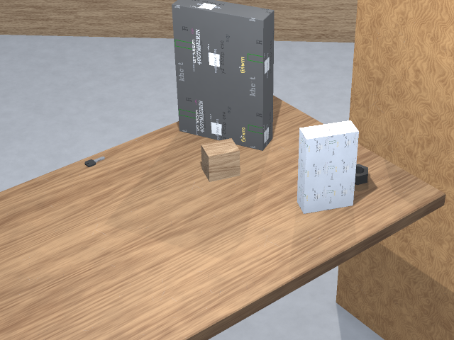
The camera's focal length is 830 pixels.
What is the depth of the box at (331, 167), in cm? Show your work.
Real size ≈ 10.3 cm
Opposite edges: (298, 166), (355, 168)
Size in the image = √((355 − 298)² + (168 − 166)²) = 57 px
Distance = focal length × real size / size in the image = 830 × 10.3 / 57 = 150.0 cm
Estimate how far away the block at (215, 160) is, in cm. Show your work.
Real size ≈ 7.6 cm
Opposite edges: (202, 163), (239, 156)
Size in the image = √((239 − 202)² + (163 − 156)²) = 38 px
Distance = focal length × real size / size in the image = 830 × 7.6 / 38 = 166.0 cm
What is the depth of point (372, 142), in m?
2.151
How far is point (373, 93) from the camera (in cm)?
208.2
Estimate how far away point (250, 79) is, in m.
1.612
